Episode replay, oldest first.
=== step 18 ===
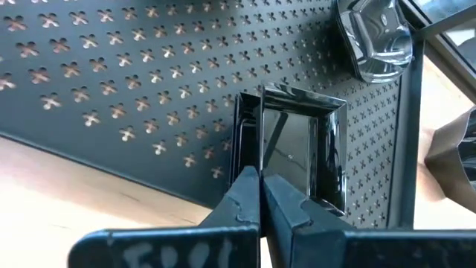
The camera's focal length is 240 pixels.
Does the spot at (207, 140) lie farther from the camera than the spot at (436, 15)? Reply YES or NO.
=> NO.
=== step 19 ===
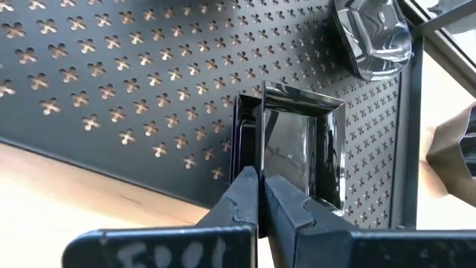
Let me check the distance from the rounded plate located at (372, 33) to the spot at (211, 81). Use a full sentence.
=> The direct distance between the rounded plate located at (372, 33) and the spot at (211, 81) works out to 12.7 cm.
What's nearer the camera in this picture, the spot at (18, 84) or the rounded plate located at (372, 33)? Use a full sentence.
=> For the spot at (18, 84) versus the rounded plate located at (372, 33), closer to the camera is the spot at (18, 84).
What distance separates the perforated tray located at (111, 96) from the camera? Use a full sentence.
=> The perforated tray located at (111, 96) sits 11.1 cm from the camera.
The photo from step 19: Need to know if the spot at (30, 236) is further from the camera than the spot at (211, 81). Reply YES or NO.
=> NO.
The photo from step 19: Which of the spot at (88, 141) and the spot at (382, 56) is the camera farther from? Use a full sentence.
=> Depth comparison of the spot at (88, 141) and the spot at (382, 56): the farther is the spot at (382, 56).
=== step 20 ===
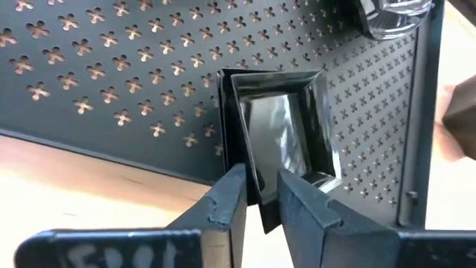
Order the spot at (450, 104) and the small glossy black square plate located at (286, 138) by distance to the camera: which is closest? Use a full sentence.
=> Measured from the camera, the closer of the spot at (450, 104) and the small glossy black square plate located at (286, 138) is the small glossy black square plate located at (286, 138).
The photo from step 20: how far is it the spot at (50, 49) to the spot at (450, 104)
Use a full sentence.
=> The direct distance between the spot at (50, 49) and the spot at (450, 104) works out to 30.5 cm.
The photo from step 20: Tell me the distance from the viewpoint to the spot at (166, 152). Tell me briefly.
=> The camera depth at the spot at (166, 152) is 11.4 cm.
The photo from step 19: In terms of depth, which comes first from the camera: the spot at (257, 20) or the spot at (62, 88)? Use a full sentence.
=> Of the two, the spot at (257, 20) and the spot at (62, 88), the one nearest the camera is the spot at (62, 88).
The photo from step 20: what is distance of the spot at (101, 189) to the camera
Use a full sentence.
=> In camera coordinates, the spot at (101, 189) has a depth of 10.3 cm.
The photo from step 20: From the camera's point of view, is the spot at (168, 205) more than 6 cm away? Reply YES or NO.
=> YES.
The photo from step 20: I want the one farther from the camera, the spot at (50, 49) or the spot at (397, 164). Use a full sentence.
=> Between the spot at (50, 49) and the spot at (397, 164), the more distant from the lens is the spot at (397, 164).
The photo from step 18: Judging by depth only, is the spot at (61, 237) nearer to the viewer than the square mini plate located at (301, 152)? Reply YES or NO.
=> YES.
